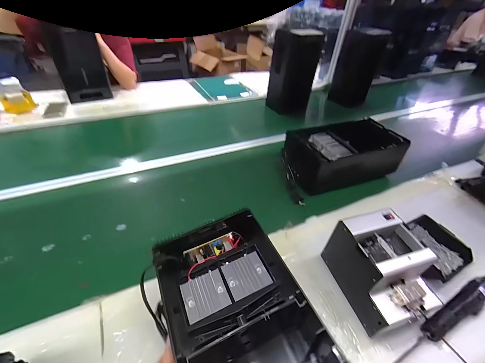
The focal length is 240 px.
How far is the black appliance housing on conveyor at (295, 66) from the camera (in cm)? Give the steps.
Edge pixels: (301, 28), (286, 114)
Physical size ≈ 42.2 cm
Apparent size = √((301 − 286)² + (114 − 28)²) = 87 px
Depth = focal length × physical size / apparent size = 240 × 42.2 / 87 = 116.4 cm
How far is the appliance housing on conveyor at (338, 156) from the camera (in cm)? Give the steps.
Edge pixels: (283, 161), (410, 141)
Physical size ≈ 42.5 cm
Apparent size = √((410 − 283)² + (161 − 141)²) = 129 px
Depth = focal length × physical size / apparent size = 240 × 42.5 / 129 = 79.1 cm
